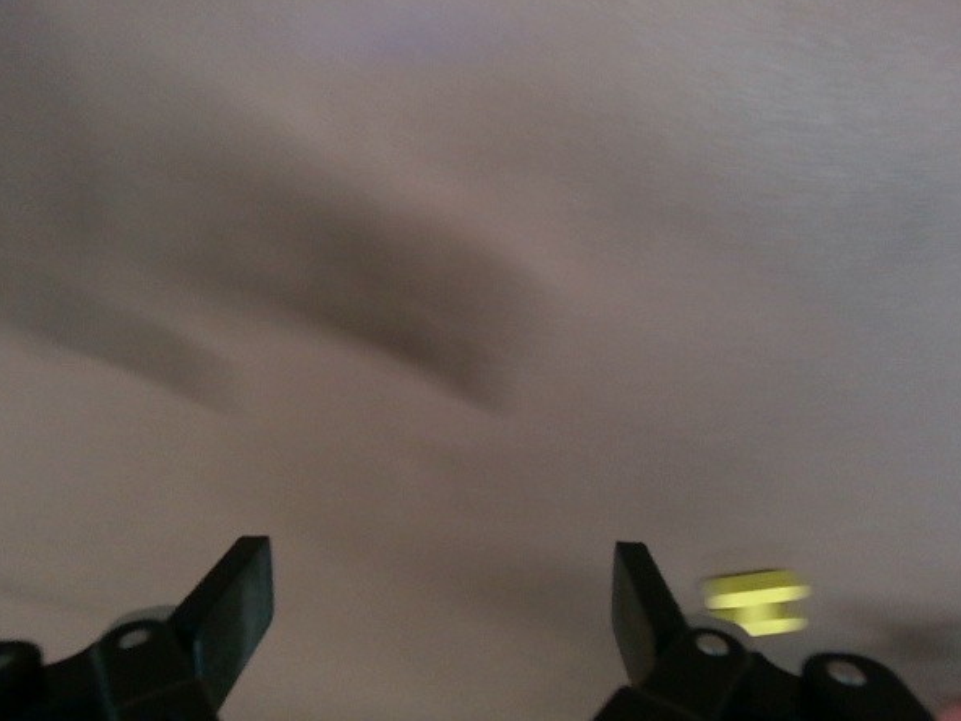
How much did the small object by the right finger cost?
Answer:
I can't tell its price from the photo.
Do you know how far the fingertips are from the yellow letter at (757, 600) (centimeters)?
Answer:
15 cm
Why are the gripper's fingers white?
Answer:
They're black, not white.
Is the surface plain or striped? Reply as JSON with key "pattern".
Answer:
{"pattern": "plain"}
